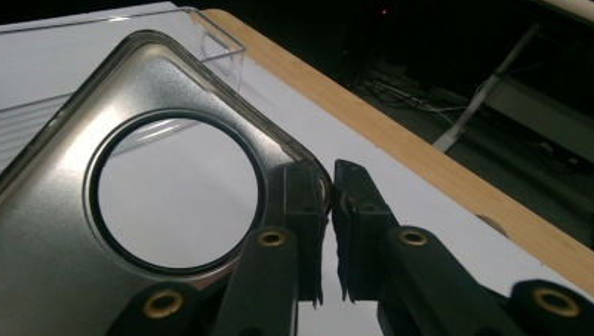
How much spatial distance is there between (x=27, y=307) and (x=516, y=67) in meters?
1.793

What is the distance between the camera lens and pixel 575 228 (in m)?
1.365

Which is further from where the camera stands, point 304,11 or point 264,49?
point 304,11

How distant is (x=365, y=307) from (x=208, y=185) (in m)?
0.163

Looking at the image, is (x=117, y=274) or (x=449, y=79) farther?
(x=449, y=79)

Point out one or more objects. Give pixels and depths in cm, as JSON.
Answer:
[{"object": "grey phone case", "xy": [48, 234], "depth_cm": 9.7}]

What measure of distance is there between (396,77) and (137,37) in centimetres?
206.3

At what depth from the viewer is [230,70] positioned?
0.332m

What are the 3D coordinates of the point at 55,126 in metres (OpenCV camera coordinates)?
(-0.077, -0.013, 0.101)

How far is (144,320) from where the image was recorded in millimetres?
49

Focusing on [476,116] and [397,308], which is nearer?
[397,308]

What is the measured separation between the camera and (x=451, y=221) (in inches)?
12.69

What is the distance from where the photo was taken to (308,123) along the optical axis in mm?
377

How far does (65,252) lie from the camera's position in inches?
3.85

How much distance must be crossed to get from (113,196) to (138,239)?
46mm

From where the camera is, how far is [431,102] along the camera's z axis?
1.878 metres

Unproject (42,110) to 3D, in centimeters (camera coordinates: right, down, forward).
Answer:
(-23.5, -5.3, 29.4)

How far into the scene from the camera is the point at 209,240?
249 millimetres
